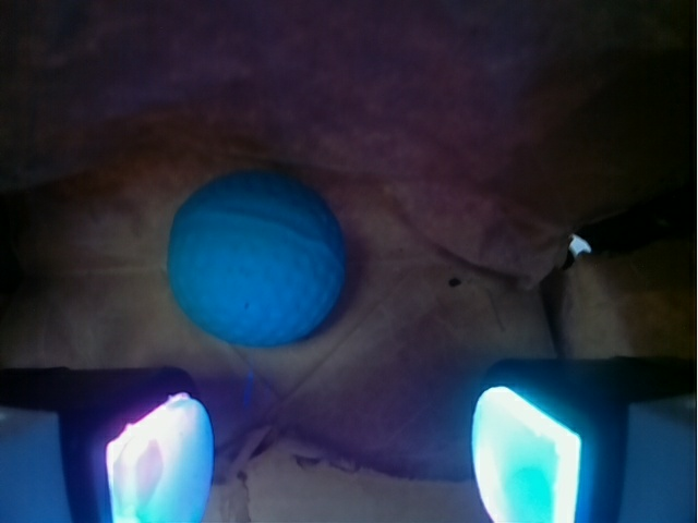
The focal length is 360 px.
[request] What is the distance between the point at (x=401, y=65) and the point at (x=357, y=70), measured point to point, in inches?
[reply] approximately 0.3 in
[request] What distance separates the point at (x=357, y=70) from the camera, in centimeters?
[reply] approximately 6.3 cm
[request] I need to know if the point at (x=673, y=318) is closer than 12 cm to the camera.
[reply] yes
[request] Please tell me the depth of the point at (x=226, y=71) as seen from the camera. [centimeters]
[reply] approximately 6.3 cm
